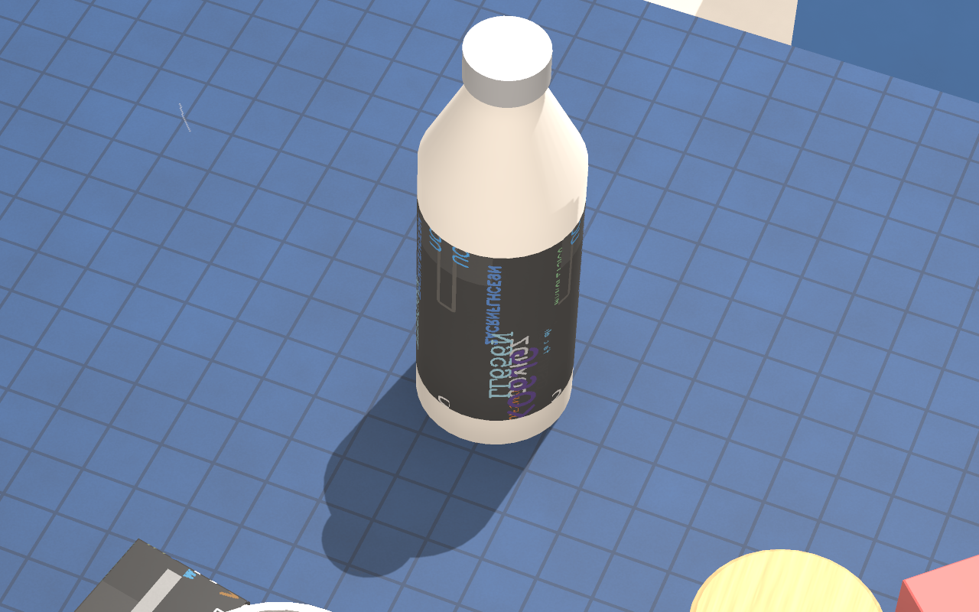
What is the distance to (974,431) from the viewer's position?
3.622 feet

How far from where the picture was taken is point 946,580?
1014mm

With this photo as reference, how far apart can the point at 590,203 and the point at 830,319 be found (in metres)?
0.109

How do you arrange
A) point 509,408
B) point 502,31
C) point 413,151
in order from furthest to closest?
point 413,151 → point 509,408 → point 502,31

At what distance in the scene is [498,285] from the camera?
3.351 ft

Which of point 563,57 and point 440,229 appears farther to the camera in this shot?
point 563,57

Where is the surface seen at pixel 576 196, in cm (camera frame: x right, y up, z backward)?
(3.0, 3.8, -100.6)

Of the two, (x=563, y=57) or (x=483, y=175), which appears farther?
(x=563, y=57)

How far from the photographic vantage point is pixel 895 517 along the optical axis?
1.078 m

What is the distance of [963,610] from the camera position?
3.301ft

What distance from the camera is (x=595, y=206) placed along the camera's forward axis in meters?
1.170

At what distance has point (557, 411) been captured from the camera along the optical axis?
1098 mm

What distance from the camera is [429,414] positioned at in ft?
3.612

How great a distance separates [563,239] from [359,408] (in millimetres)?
131

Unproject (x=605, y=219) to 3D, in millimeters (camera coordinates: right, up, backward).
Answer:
(46, 35, -1166)

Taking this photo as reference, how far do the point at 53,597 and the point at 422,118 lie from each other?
268mm

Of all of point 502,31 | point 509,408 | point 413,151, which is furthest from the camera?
point 413,151

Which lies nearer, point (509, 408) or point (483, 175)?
point (483, 175)

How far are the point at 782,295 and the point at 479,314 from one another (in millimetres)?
160

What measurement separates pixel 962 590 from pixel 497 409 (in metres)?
0.184

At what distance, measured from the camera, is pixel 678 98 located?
120.8cm

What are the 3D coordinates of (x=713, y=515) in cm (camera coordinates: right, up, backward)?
(8.2, -7.7, -107.7)

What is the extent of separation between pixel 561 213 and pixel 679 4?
156.6 centimetres
